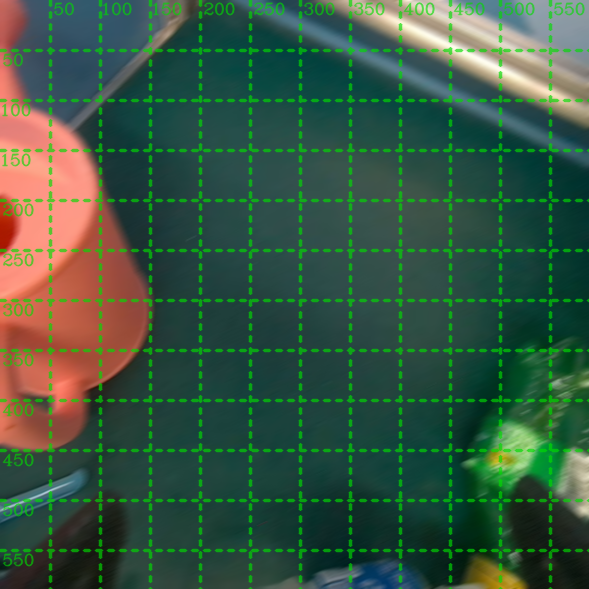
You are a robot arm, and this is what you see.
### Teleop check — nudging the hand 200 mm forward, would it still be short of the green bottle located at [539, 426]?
no

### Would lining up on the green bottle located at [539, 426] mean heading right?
yes

